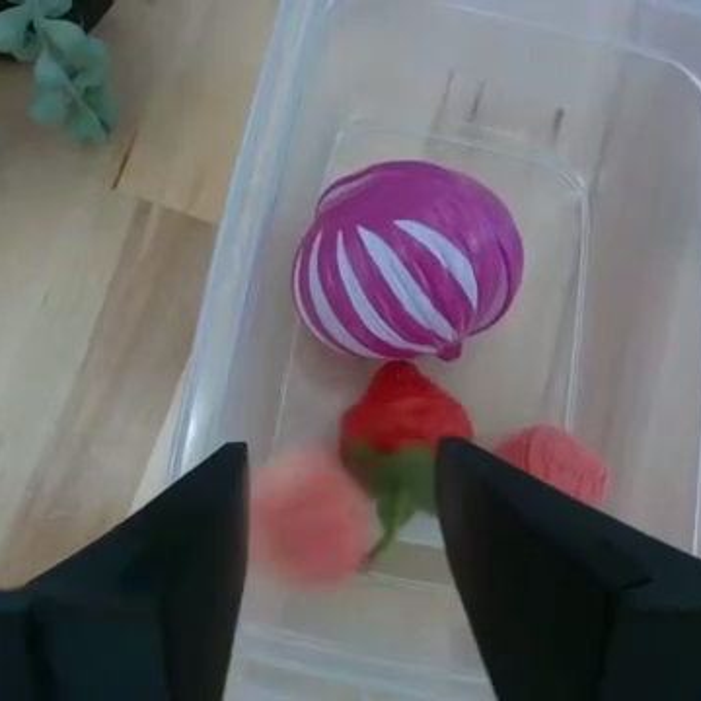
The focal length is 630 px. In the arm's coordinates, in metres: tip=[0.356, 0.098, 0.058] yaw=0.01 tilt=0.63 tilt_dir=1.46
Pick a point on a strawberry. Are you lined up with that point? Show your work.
Strawberry: pixel (402, 421)
Spot straight below the gripper: (312, 483)
Gap right in the image ≈ 0.021 m
Gap up in the image ≈ 0.014 m
Image right, in the arm's axes = (cos(yaw), sin(yaw)) = (cos(0.01), sin(0.01)) = (1.000, 0.010)
Image up, in the arm's axes = (-sin(yaw), cos(yaw)) = (-0.010, 1.000)
Move = gap right * image right + gap up * image up = 0.021 * (1.000, 0.010) + 0.014 * (-0.010, 1.000) = (0.021, 0.014) m
Target = tip + move = (0.356, 0.098) + (0.021, 0.014) = (0.377, 0.112) m
Length of the move = sqrt(0.021^2 + 0.014^2) = 0.025 m
Lined up (within 0.02 m)? 0.025 >= 0.02, so no
